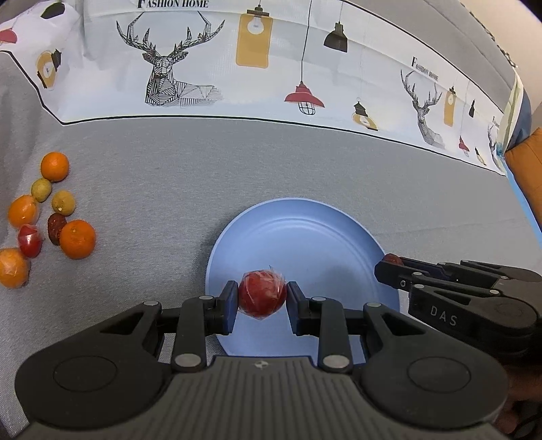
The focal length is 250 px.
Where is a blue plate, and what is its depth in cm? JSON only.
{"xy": [307, 240], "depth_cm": 27.0}
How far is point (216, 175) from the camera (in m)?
0.292
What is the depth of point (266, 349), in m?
0.202
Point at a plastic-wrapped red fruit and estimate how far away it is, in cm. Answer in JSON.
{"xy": [262, 289], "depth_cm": 14.2}
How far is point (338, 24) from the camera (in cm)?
37.5
